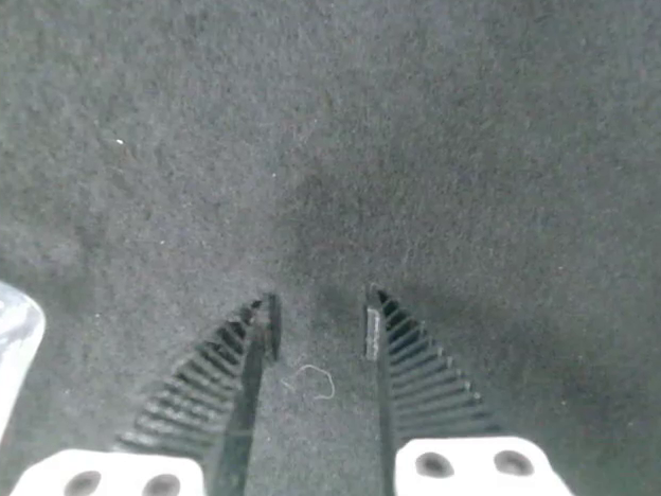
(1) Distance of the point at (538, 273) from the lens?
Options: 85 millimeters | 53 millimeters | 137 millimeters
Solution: 137 millimeters
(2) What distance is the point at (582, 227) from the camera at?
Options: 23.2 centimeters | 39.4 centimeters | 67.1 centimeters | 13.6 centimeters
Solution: 13.6 centimeters
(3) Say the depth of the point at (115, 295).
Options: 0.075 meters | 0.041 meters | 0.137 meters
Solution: 0.137 meters
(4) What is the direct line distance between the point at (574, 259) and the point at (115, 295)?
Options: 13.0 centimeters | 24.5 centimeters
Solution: 13.0 centimeters
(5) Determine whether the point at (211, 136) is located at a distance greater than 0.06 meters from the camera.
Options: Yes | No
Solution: Yes
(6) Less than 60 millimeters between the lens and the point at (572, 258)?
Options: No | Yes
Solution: No
